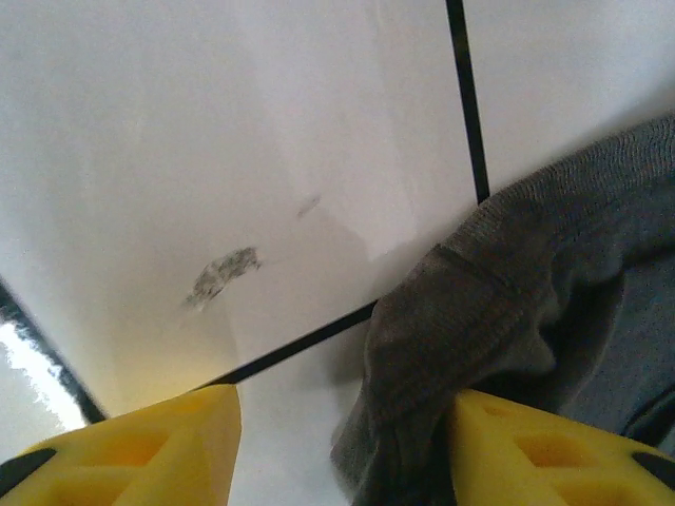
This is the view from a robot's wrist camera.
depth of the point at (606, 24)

0.099 meters.

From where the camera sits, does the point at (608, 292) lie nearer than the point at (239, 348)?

No.

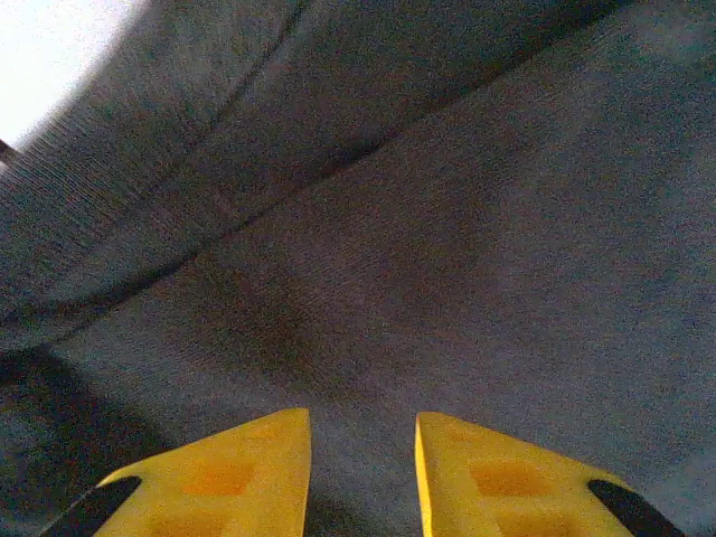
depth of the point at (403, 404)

0.121 meters.

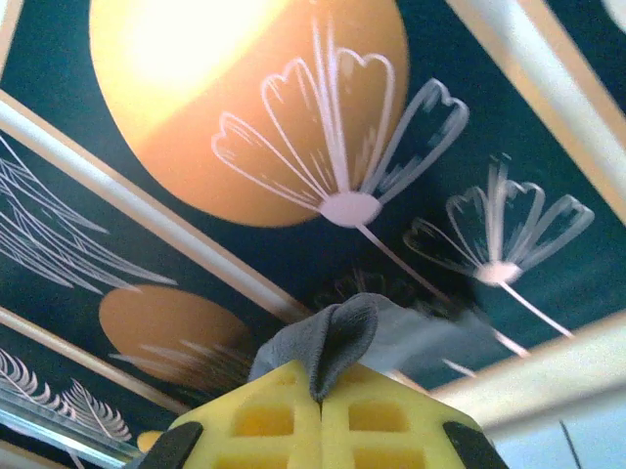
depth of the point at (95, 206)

0.418 meters.

